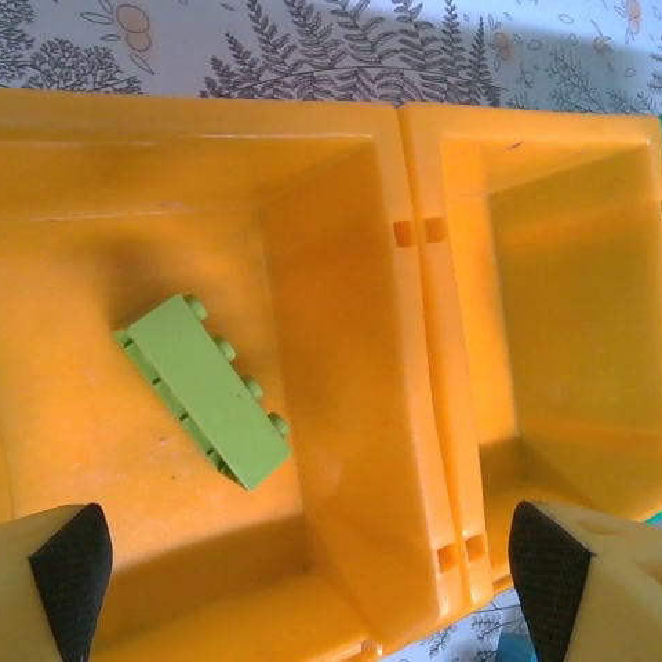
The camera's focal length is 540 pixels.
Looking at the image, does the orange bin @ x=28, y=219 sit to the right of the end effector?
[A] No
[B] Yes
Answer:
[A] No
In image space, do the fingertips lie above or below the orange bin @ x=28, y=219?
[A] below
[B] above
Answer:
[A] below
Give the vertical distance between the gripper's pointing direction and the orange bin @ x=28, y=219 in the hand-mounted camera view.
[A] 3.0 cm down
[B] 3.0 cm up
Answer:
[B] 3.0 cm up
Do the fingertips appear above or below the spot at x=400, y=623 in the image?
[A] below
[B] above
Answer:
[B] above
